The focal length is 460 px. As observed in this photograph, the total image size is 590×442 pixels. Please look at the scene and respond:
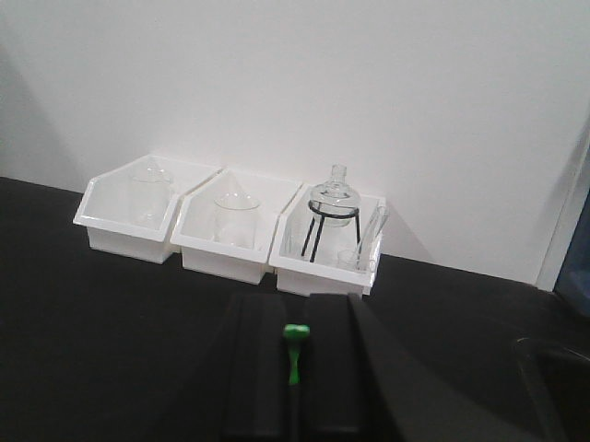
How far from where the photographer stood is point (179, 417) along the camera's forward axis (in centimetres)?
7.2

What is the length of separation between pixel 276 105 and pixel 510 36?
0.390m

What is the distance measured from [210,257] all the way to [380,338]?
2.051 feet

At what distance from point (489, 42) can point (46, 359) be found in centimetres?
74.8

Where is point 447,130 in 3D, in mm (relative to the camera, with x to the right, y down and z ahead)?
(257, -129, 770)

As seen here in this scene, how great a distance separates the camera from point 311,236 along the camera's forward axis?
702mm

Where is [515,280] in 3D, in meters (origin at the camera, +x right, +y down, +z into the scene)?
(0.398, 0.133, 0.827)

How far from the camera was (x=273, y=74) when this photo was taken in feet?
2.629

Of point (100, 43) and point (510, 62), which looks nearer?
point (510, 62)

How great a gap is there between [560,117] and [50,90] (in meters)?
0.925

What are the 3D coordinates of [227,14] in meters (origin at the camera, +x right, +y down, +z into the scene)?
(-0.115, -0.331, 0.784)

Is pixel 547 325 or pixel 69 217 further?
pixel 69 217

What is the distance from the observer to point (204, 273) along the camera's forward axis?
2.370 ft

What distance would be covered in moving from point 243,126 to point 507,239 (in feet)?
1.691

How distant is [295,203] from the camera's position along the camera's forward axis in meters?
0.748

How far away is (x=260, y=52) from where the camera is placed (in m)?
0.793

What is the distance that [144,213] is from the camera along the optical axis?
83.7 cm

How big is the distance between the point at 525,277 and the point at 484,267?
0.070m

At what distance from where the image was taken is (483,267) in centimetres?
83.6

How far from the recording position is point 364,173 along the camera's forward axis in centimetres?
82.6

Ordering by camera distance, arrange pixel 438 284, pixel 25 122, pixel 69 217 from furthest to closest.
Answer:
pixel 25 122, pixel 69 217, pixel 438 284

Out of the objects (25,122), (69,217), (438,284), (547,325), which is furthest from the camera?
(25,122)

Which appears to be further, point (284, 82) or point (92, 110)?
point (92, 110)
